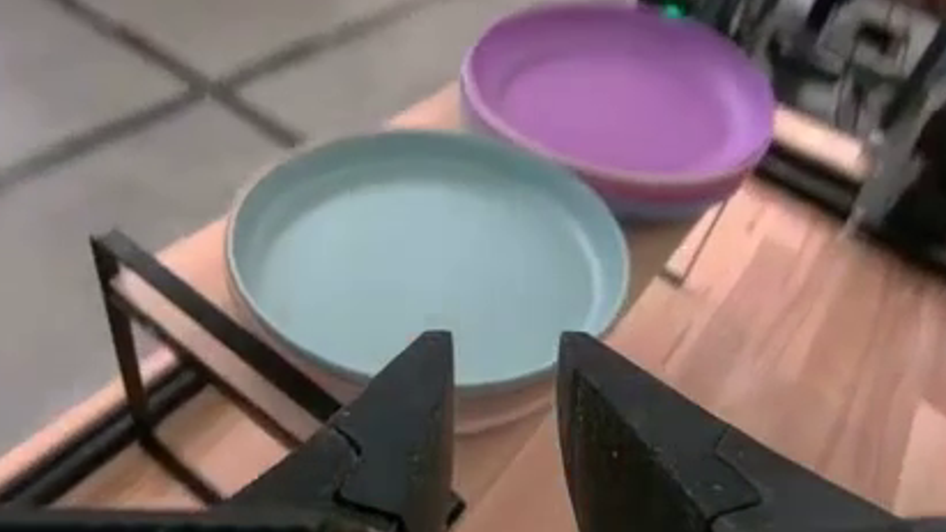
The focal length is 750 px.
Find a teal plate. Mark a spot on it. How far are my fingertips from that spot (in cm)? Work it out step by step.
Where the fingertips would meet: pixel (515, 367), depth ~ 11.0 cm
Teal plate: pixel (408, 231), depth ~ 39.1 cm
Ahead = object depth - fingertip depth = 39.1 - 11.0 = 28.1 cm
Right of the fingertips ~ -3.0 cm
Down from the fingertips ~ -2.2 cm
Straight-line distance = sqrt(ahead**2 + right**2 + down**2) = sqrt(28.1**2 + (-3.0)**2 + (-2.2)**2) = 28.3 cm
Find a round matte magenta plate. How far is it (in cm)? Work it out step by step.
Location: (613, 88)
Edges: (473, 53), (770, 133)
Size in the image = sqrt((770 - 473)**2 + (133 - 53)**2) = 308 px
Actual size ~ 19.5 cm
Depth = focal length * actual size / size in the image = 750 * 19.5 / 308 = 47.5 cm
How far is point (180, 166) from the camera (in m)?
1.988
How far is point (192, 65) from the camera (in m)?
2.372
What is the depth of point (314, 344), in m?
0.320
